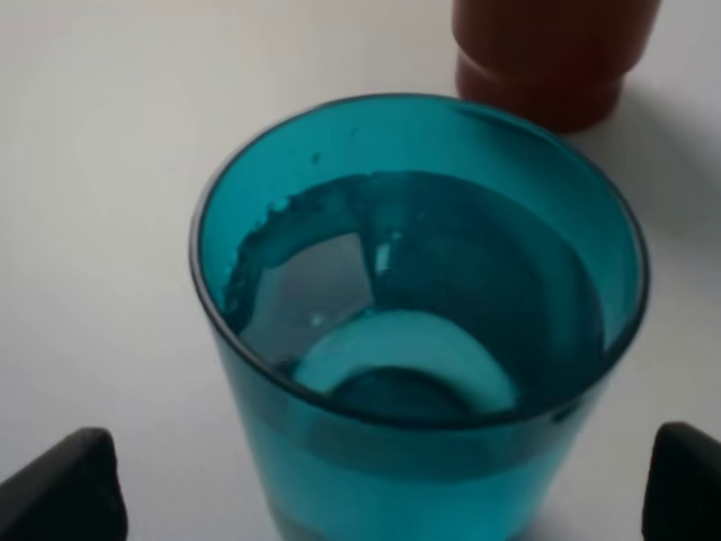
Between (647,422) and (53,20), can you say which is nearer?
(647,422)

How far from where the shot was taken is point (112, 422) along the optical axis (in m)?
0.193

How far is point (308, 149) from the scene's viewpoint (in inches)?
5.05

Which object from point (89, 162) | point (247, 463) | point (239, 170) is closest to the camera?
point (239, 170)

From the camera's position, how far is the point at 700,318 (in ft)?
0.705

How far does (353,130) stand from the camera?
5.10 inches

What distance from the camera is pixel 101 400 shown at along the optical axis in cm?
19.7

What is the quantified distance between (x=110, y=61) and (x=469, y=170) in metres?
0.222

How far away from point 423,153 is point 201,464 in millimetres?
105

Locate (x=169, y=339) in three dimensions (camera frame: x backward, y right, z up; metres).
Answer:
(-0.210, -0.059, -0.021)

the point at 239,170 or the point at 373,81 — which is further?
the point at 373,81

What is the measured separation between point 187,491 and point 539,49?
0.602 feet

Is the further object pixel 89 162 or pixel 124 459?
pixel 89 162

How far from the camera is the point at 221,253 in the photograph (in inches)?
4.69

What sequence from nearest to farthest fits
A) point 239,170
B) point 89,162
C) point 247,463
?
point 239,170
point 247,463
point 89,162

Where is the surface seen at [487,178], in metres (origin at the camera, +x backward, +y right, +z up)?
(-0.136, 0.024, 0.018)

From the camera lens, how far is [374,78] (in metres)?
0.293

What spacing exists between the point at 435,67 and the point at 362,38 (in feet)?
0.125

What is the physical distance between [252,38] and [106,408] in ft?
0.610

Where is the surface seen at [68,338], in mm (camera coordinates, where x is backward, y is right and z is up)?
(-211, -90, -20)

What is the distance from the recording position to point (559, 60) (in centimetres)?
24.4

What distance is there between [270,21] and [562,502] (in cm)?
24.4

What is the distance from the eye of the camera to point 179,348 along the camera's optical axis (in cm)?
20.8
